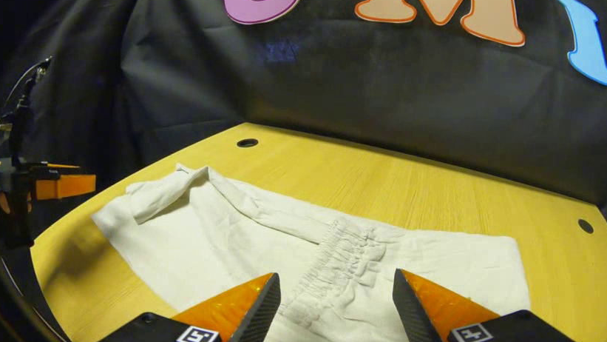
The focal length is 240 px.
The scene depth at the pale trousers near <216, 246> is 10.8 in.
Pixel <283, 86> lies at roughly 22.4 in from the camera.
The distance between the camera and pixel <474, 250> comes out to 8.6 in.
Pixel <251, 236> lies at roughly 11.5 in from the camera.
Of pixel <433, 286> and pixel <194, 186>, the more distant from the viewpoint is pixel <194, 186>.
From the viewpoint of this photo, pixel <426, 216> is 13.4 in away.
